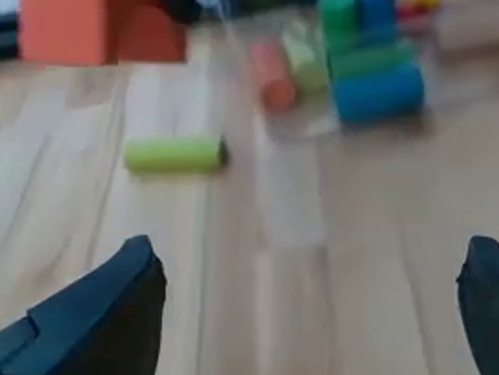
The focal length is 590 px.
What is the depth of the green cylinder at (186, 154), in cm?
46.0
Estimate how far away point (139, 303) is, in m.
0.087
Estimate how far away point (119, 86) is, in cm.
54.5
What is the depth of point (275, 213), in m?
0.395
